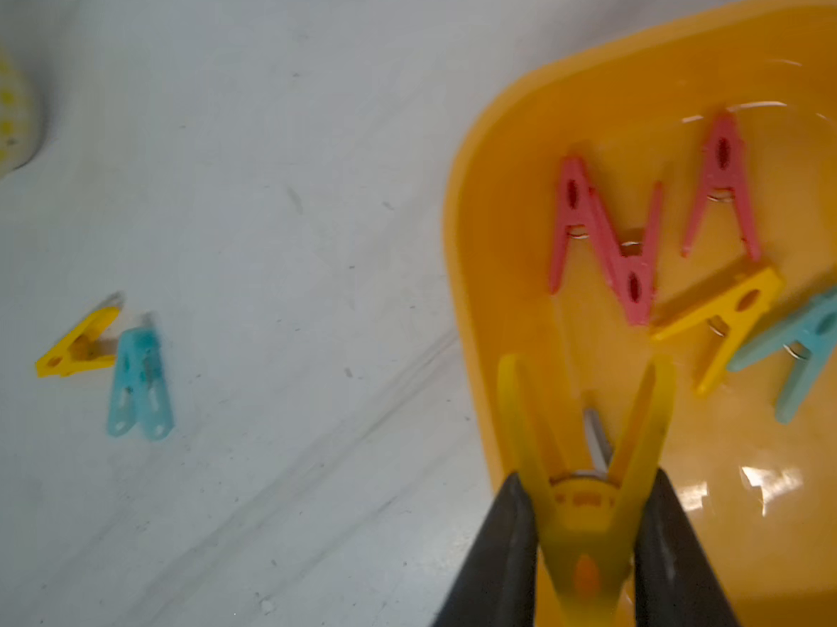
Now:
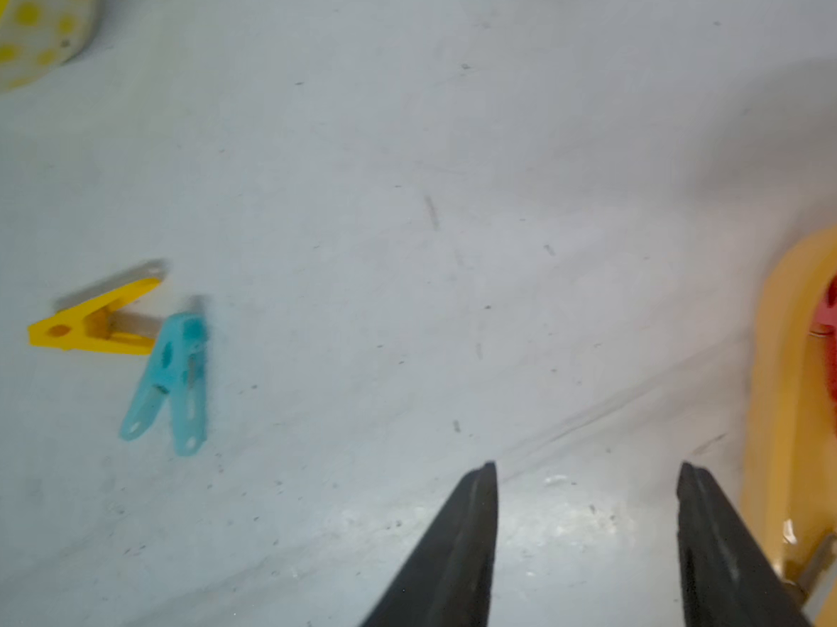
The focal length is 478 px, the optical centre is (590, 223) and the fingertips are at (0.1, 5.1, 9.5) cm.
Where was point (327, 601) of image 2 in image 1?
[283, 540]
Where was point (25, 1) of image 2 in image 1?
out of view
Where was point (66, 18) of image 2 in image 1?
[4, 122]
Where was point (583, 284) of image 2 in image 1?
[419, 228]
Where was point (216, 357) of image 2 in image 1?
[168, 358]
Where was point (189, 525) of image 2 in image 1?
[175, 498]
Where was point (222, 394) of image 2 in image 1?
[178, 387]
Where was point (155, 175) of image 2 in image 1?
[101, 227]
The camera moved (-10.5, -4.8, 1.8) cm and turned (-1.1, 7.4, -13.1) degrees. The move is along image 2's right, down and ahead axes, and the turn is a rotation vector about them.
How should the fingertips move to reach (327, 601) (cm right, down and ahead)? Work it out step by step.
Match in image 1: (283, 540)
Lens distortion: small
Corrected for the turn = (283, 540) rotated by (1.1, -7.4, 13.1) degrees = (120, 468)
Shift in x = 120 − 327 = -207 px
Pixels from centre = 120 − 590 = -470 px
Depth = (focal length × move right − pixels from centre × move ahead) / shift = (478 × (-10.5) − (-470) × 1.8) / (-207) = (-5019 − (-846)) / (-207) = -4173 / (-207) = 20.2 cm
Right of the camera ≈ -11.2 cm
Down from the camera ≈ 15.0 cm
From the fingertips = (right, down, depth) − fingertips = (-11.2, 15.0, 20.2) − (0.1, 5.1, 9.5) = (-11.3, 9.9, 10.7) cm
Between the fingers? no
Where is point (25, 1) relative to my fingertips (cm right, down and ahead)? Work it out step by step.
Match in image 1: out of view, so can't triangulate
Depth by eye ≈ 17.3 cm
Right of the camera ≈ -20.5 cm
Down from the camera ≈ -7.6 cm
From the fingertips = (right, down, depth) − fingertips = (-20.5, -7.6, 17.3) − (0.1, 5.1, 9.5) = (-20.6, -12.7, 7.8) cm
Between the fingers? no
